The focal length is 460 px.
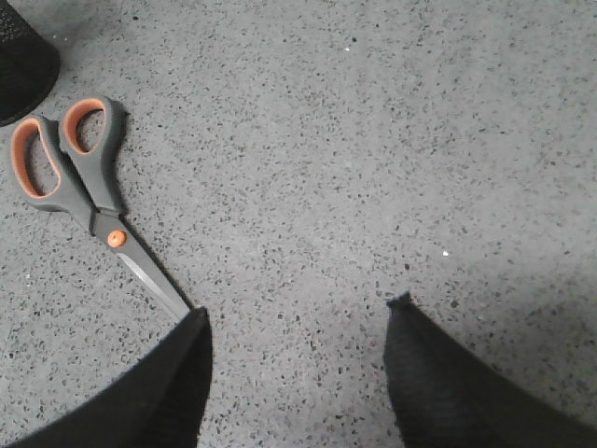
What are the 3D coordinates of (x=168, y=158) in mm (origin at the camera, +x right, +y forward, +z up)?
(-83, 286, 35)

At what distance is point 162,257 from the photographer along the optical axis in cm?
25.7

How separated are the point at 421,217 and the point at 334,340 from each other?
7.6 centimetres

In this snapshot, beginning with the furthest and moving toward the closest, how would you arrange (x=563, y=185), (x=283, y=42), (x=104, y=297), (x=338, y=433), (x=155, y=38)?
1. (x=155, y=38)
2. (x=283, y=42)
3. (x=104, y=297)
4. (x=563, y=185)
5. (x=338, y=433)

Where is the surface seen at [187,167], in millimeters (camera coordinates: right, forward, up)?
(-70, 279, 29)

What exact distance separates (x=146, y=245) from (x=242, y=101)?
0.108 meters

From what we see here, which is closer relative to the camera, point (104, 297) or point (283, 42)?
point (104, 297)

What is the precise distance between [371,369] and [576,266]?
10.4cm

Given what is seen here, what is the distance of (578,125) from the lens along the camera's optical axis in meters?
0.238

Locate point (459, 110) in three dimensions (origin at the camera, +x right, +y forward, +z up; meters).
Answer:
(0.088, 0.256, 0.058)

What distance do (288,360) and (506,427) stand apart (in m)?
0.165

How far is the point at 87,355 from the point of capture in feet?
0.795

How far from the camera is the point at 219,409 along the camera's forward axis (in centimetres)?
21.7

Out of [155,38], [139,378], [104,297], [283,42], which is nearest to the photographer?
[139,378]

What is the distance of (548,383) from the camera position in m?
0.193

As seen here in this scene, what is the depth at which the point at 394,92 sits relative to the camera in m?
0.270

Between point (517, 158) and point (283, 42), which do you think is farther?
point (283, 42)

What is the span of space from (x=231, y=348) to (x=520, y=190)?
0.164m

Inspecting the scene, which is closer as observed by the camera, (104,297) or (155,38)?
(104,297)

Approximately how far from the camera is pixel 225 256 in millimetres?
249

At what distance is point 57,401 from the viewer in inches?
9.27

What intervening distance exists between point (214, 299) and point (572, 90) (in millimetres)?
221

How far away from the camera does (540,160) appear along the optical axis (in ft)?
0.768
